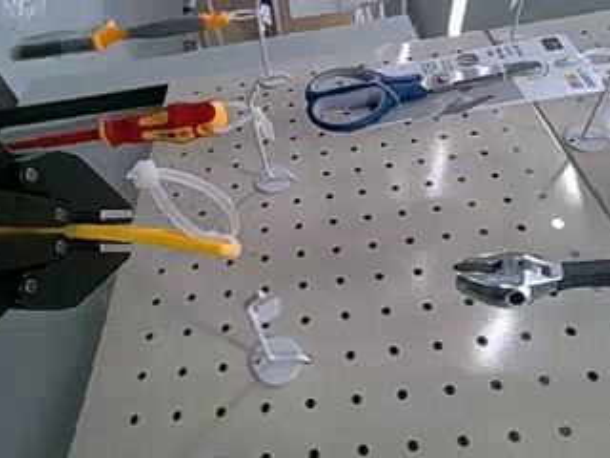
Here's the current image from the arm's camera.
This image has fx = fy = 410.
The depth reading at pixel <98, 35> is 0.424 m.
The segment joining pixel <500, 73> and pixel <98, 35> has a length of 0.388 m.
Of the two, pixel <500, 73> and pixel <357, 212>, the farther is pixel <357, 212>.
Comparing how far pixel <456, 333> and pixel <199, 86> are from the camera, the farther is pixel <199, 86>.
